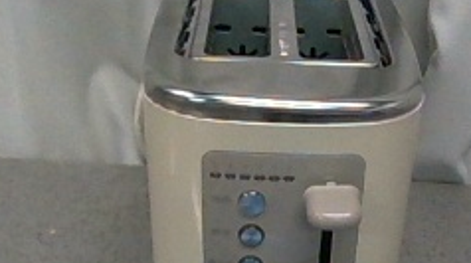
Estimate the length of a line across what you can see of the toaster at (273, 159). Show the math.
True span ≈ 14.3 cm
Endpoints: (146, 157), (413, 162)
Apparent span = √((413 − 146)² + (162 − 157)²) = 267 px
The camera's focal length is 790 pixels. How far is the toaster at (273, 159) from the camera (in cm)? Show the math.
Depth = focal length × true span / apparent span = 790 × 14.3 / 267 = 42.3 cm
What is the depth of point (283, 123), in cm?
39.2
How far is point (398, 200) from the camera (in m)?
0.43
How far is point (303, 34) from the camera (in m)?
0.50
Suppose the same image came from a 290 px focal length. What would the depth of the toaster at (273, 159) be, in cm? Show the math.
Depth = focal length × true span / apparent span = 290 × 14.3 / 267 = 15.5 cm
